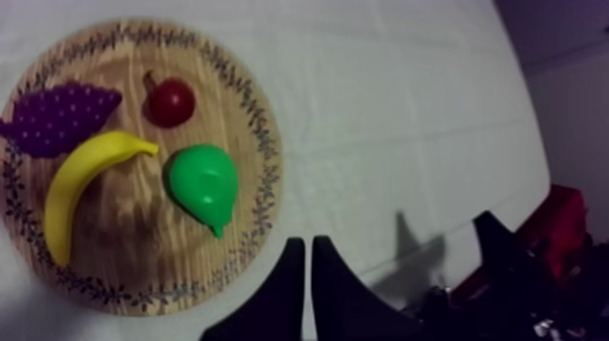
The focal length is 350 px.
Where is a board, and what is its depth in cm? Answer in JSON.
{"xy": [269, 185], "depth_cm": 40.4}
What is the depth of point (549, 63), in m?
1.441
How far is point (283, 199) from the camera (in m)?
0.425
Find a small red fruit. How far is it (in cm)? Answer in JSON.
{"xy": [171, 102], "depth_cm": 32.5}
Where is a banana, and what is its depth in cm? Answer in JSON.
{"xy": [76, 191], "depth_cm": 27.5}
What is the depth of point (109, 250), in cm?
31.1
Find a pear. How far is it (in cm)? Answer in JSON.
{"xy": [204, 184], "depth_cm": 31.8}
